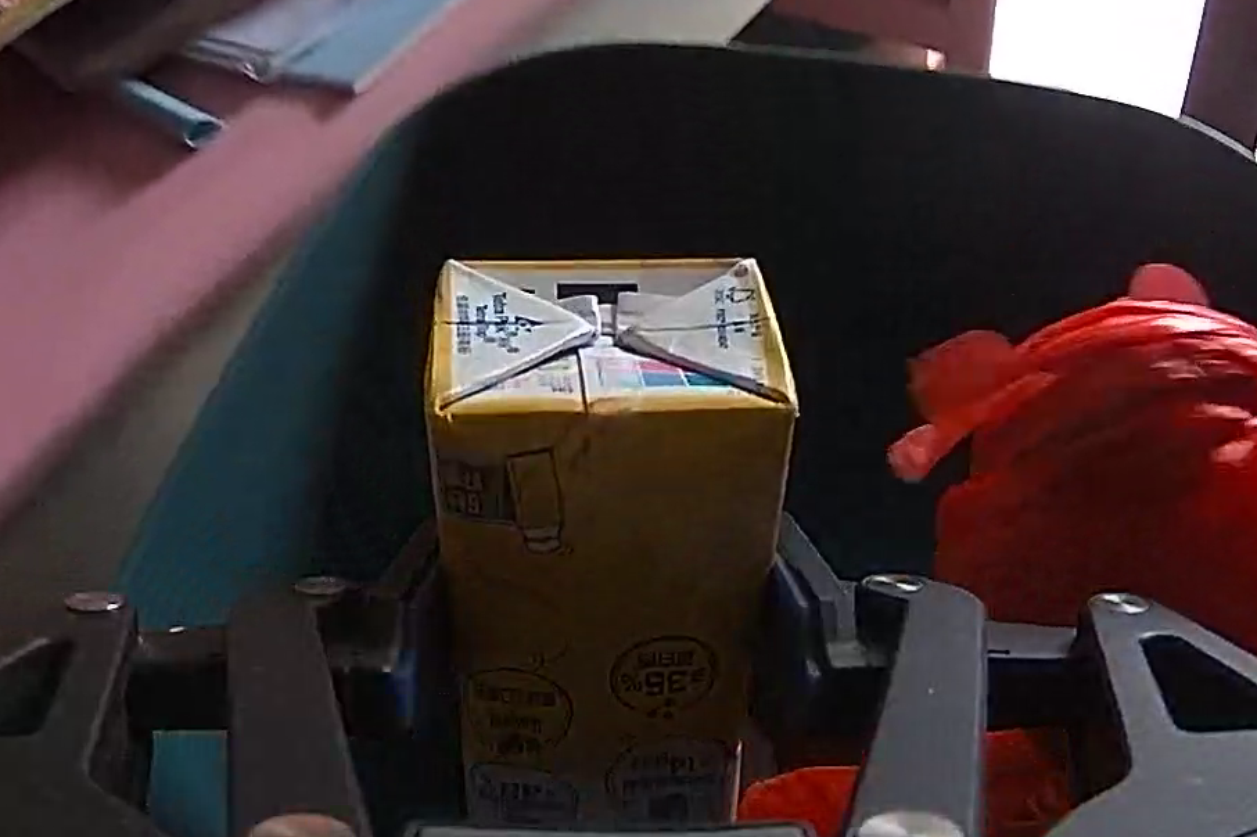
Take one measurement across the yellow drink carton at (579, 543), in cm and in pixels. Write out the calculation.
Real size: about 3.8 cm
Opposite edges: (440, 545), (775, 541)
Apparent size = sqrt((775 - 440)^2 + (545 - 541)^2) = 335 px
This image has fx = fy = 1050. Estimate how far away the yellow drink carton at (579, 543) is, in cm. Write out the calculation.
Depth = focal length * real size / apparent size = 1050 * 3.8 / 335 = 11.9 cm
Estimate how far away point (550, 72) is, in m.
0.251
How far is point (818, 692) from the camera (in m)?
0.093
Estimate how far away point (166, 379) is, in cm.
21.1
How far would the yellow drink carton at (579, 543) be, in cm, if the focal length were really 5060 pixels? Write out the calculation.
Depth = focal length * real size / apparent size = 5060 * 3.8 / 335 = 57.4 cm
